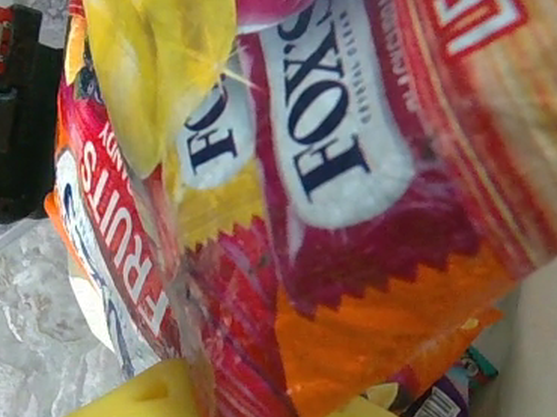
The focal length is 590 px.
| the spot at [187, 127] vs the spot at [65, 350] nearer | the spot at [187, 127] |
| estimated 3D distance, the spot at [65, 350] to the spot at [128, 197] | 42.2 centimetres |
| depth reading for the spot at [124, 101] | 8.1 centimetres |
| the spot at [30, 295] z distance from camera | 51.1 centimetres |
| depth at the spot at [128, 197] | 10.3 centimetres |
